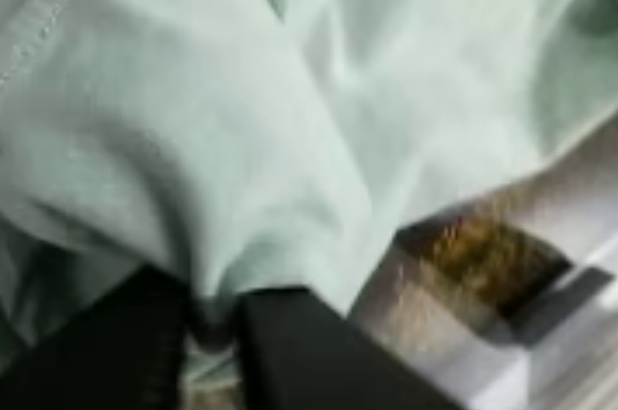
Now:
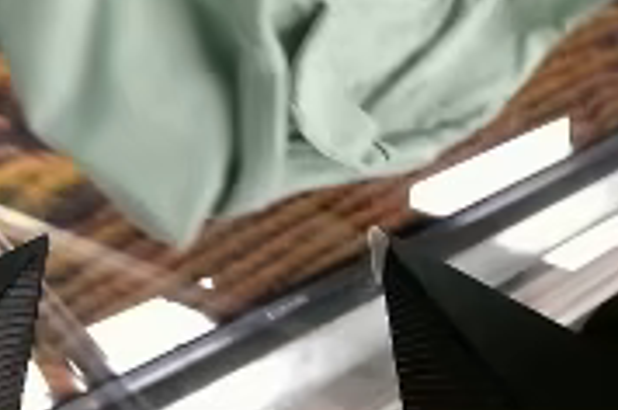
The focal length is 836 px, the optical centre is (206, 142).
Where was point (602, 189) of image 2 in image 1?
out of view
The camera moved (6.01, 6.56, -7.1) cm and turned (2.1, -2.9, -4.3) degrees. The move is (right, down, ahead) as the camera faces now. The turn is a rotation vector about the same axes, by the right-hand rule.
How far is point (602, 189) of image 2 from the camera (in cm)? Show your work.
Same point in image 1: out of view, so can't triangulate
Depth ~ 60.6 cm
